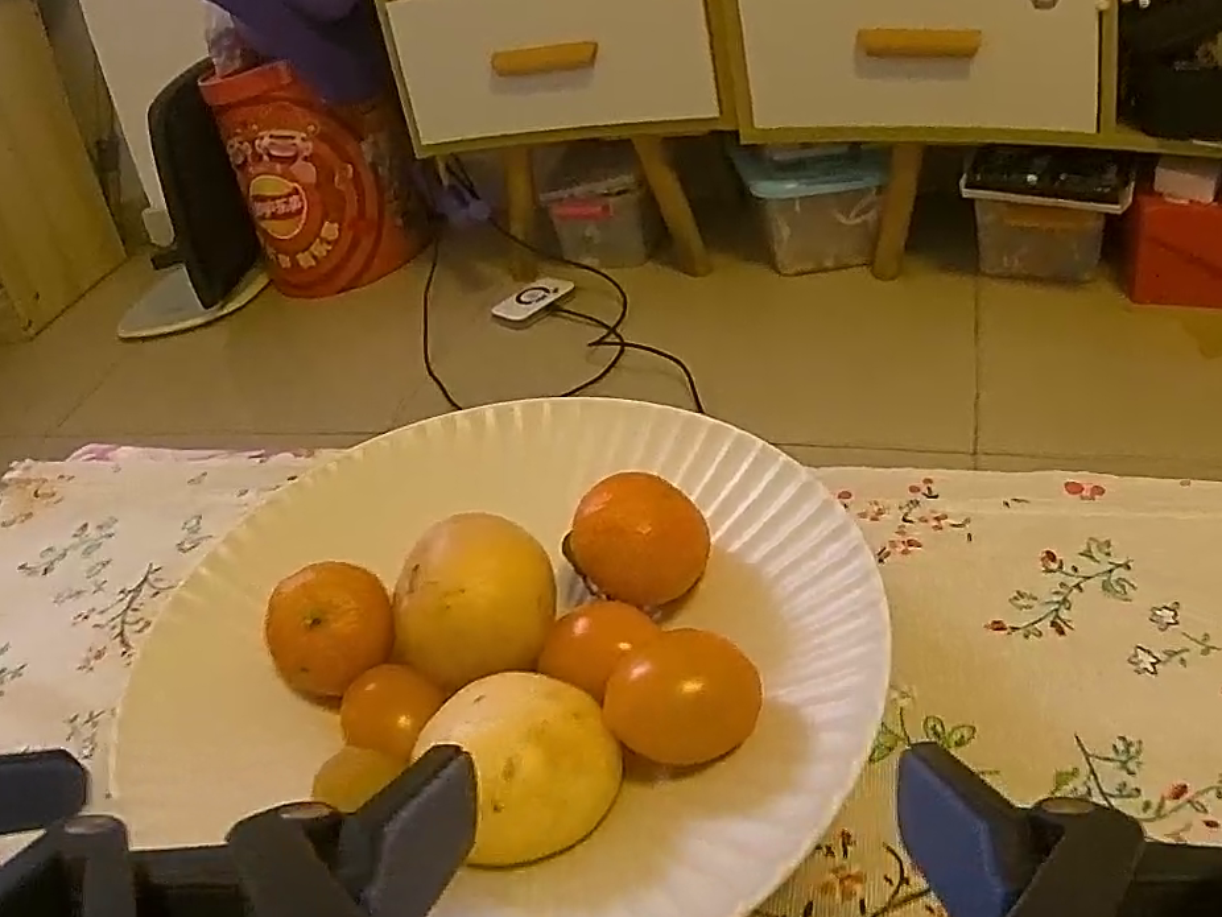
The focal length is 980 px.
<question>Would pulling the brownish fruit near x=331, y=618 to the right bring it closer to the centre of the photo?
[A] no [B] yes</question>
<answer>B</answer>
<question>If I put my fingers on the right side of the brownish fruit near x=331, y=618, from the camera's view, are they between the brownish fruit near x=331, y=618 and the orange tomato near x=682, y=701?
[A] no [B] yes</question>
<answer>B</answer>
